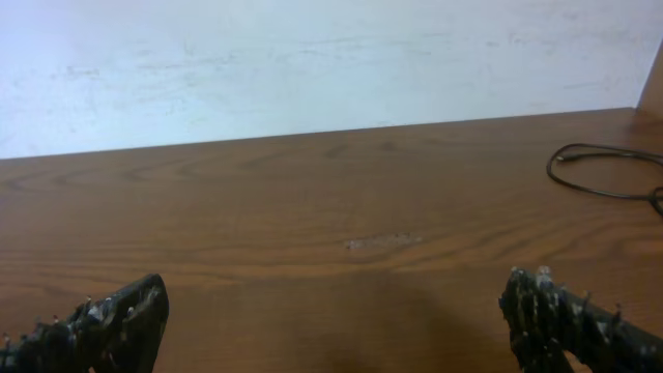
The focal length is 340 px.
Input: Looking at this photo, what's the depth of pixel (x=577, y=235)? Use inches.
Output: I'd say 13.4 in.
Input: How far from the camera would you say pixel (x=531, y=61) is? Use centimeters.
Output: Its depth is about 56.2 cm.
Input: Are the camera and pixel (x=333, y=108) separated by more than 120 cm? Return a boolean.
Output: False
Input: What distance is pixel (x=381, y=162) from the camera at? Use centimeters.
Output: 50.1 cm or so.
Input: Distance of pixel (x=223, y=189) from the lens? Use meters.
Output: It's about 0.474 m away.
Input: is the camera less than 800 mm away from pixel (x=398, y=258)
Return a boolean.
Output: True
